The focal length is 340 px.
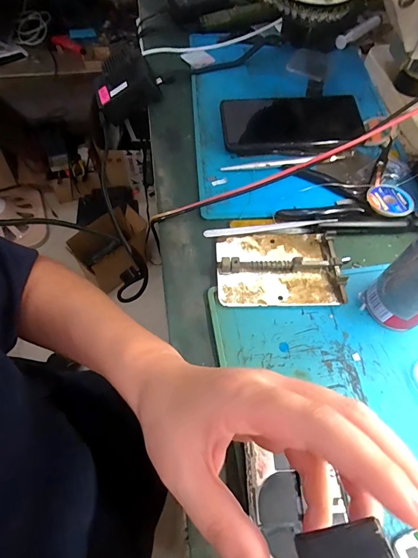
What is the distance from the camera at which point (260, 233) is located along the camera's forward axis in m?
0.34

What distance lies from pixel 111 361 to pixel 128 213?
940mm

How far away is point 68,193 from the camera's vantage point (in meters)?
1.29

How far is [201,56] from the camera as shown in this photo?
1.549 feet

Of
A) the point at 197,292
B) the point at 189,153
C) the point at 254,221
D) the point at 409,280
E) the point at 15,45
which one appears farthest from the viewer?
the point at 15,45

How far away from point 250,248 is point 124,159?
39.23 inches

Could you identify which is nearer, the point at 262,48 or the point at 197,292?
the point at 197,292

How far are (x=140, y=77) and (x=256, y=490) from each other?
464 millimetres

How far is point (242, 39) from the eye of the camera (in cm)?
47.0

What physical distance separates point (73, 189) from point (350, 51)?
1064 mm

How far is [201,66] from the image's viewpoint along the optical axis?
1.572ft

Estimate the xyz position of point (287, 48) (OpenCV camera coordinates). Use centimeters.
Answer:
(11.2, -33.1, 48.7)

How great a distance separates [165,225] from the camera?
354 mm

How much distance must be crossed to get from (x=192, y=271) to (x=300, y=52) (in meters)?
0.38

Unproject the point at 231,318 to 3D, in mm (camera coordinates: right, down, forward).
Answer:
(20, 35, 302)

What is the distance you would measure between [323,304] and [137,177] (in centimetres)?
111.6

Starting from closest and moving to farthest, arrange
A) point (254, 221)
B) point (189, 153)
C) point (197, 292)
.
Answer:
point (197, 292), point (254, 221), point (189, 153)

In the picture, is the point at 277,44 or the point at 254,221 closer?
the point at 254,221

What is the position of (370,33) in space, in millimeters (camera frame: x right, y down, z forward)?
(248, -377, 521)

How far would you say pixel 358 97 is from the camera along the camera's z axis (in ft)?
1.51

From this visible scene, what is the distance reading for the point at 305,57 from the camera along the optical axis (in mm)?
485

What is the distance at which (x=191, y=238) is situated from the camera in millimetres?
347
